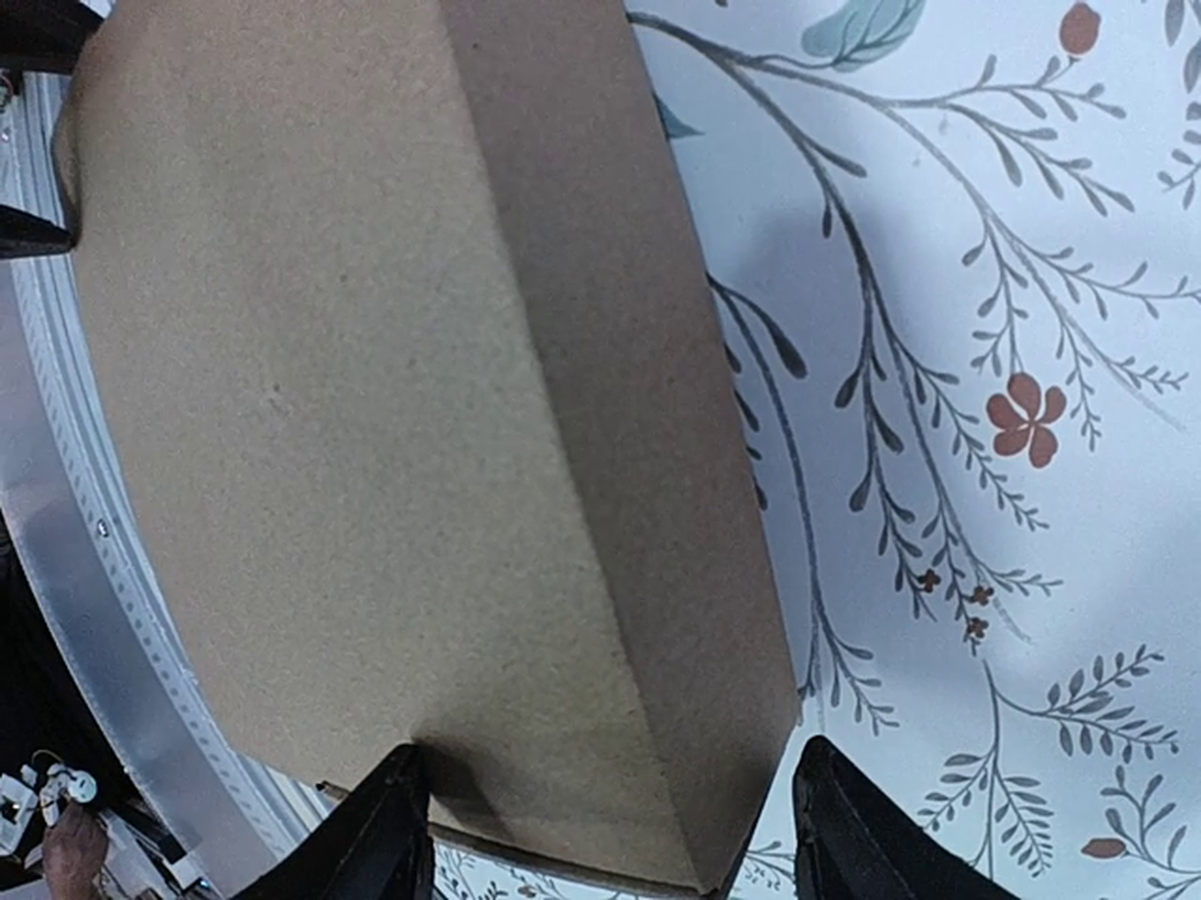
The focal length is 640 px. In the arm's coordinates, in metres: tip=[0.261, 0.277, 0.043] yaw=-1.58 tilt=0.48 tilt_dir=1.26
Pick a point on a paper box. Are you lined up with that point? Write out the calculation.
Paper box: pixel (406, 342)
Going straight down, the gripper lands at: (611, 776)
Offset right in the image ≈ -0.015 m
Offset up in the image ≈ 0.069 m
Image right, in the arm's axes = (cos(yaw), sin(yaw)) = (cos(-1.58), sin(-1.58)) = (-0.009, -1.000)
Image up, in the arm's axes = (-sin(yaw), cos(yaw)) = (1.000, -0.009)
Move = offset right · image right + offset up · image up = -0.015 · (-0.009, -1.000) + 0.069 · (1.000, -0.009) = (0.069, 0.014) m
Goal = tip + move = (0.261, 0.277) + (0.069, 0.014) = (0.330, 0.291) m
Distance to move = √(0.069² + 0.014²) = 0.070 m
Lined up (within 0.02 m)? 0.070 ≥ 0.02, so no
